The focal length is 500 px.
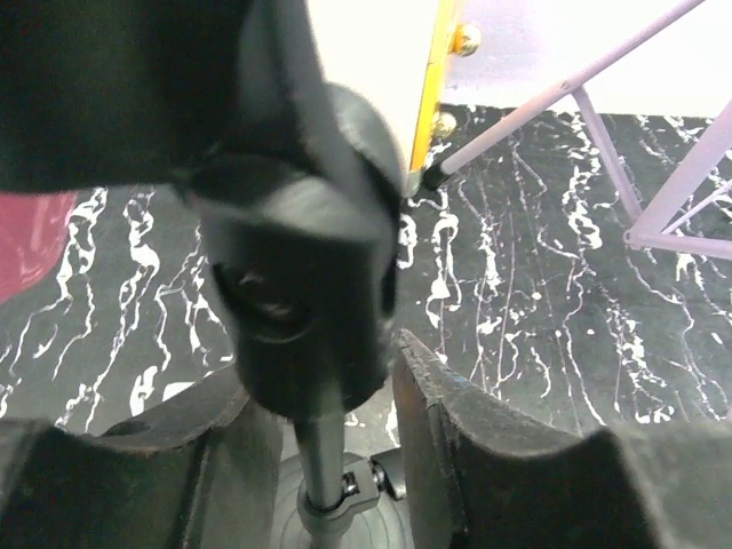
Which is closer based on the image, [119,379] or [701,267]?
[119,379]

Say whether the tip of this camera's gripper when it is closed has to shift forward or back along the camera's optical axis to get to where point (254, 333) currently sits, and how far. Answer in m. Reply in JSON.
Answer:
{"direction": "back", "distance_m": 0.092}

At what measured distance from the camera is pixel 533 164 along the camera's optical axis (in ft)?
1.655

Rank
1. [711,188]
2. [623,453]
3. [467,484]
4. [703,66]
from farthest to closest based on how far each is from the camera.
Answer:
[703,66], [711,188], [467,484], [623,453]

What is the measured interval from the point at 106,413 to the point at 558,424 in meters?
0.309

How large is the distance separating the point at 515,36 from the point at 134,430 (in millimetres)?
559

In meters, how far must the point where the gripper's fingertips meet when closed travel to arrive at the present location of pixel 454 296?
0.264

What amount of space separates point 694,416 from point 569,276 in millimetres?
136

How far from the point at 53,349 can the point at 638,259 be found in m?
0.480

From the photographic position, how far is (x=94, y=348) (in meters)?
0.350

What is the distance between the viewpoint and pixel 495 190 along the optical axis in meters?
0.477

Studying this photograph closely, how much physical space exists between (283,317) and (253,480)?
0.171 feet

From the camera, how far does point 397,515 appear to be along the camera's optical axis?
0.301 m

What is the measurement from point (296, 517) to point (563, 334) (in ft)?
0.783

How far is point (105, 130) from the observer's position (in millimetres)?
42

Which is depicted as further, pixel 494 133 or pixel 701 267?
pixel 701 267

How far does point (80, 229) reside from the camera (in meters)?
0.413

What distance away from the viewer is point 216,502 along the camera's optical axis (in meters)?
0.067

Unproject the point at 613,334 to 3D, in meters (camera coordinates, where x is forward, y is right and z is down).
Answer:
(0.391, 0.193, 0.047)

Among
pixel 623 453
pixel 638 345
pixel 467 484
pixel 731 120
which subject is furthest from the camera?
pixel 638 345

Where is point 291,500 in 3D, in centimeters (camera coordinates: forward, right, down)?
(30.0, -4.6, 13.9)

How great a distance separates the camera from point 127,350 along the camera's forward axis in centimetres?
35.1

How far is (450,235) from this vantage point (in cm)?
43.9

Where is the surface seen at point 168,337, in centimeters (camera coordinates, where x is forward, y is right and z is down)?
(36.0, -14.6, 4.7)

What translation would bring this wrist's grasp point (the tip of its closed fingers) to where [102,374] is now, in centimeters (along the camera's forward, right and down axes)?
(19.0, -17.8, 5.1)

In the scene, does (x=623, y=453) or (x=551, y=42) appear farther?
(x=551, y=42)

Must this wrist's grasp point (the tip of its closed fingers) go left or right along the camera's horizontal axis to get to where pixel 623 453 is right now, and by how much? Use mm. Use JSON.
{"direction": "right", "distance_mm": 25}
